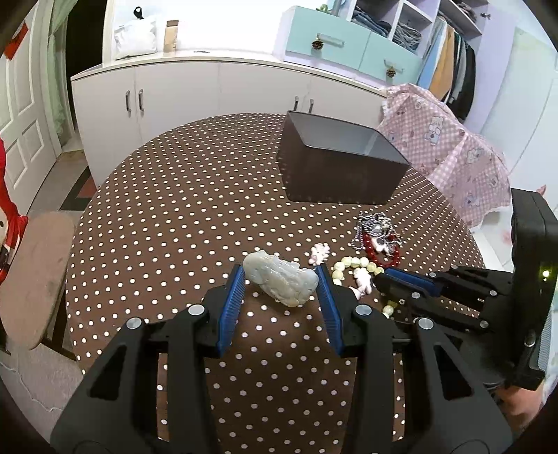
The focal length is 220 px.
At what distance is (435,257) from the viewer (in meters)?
0.217

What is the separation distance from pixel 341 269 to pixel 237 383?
4.85 inches

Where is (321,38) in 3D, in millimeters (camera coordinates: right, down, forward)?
(180, -771, 693)

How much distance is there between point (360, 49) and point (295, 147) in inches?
37.50

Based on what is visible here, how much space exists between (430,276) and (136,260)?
0.242 m

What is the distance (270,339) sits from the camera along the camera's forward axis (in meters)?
0.129

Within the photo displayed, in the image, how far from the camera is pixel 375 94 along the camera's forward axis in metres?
0.824

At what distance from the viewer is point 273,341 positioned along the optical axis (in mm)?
128

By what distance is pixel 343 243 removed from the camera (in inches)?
7.99

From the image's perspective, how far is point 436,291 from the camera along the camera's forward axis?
0.433 ft

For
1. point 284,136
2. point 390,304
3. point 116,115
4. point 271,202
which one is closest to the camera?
point 390,304

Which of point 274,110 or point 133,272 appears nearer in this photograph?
point 133,272

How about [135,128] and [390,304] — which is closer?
[390,304]

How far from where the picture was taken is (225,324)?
7.5 cm

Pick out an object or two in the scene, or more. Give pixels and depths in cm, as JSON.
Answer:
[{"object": "pale carved jade pendant", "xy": [280, 281], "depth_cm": 11.3}, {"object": "brown dotted tablecloth", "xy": [174, 209], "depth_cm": 18.8}]

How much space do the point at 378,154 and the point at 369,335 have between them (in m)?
0.200

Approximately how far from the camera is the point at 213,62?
0.656 m

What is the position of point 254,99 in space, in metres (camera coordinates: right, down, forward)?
(-0.106, -0.484, 0.798)
